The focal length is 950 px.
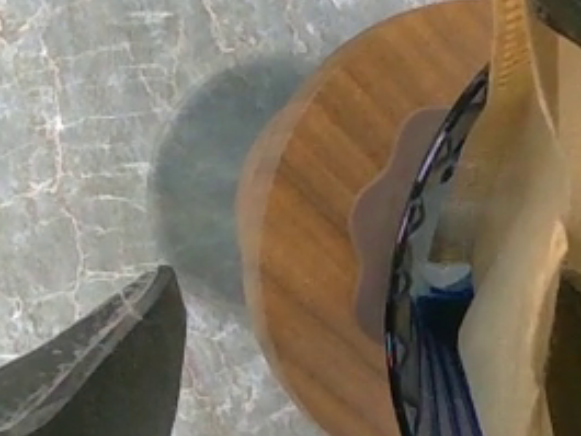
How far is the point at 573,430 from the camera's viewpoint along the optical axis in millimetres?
125

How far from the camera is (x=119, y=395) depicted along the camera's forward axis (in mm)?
114

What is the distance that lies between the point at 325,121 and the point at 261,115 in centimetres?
14.5

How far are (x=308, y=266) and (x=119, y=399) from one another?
0.215 feet

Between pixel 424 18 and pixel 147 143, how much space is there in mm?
148

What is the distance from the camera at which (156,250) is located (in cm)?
31.0

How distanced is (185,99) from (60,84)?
0.039m

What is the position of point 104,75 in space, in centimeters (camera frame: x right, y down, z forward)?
(-5.7, -4.4, 29.9)

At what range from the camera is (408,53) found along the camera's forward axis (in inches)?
6.88

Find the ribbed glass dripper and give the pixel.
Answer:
(468, 410)

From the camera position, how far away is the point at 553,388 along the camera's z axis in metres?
0.142

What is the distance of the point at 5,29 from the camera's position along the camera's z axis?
0.289 m

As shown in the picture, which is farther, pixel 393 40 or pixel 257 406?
pixel 257 406

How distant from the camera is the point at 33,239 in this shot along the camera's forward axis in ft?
0.977

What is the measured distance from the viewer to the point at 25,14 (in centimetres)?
28.9

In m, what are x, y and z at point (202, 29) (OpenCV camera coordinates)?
(-0.027, -0.061, 0.307)

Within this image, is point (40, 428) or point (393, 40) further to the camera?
point (393, 40)
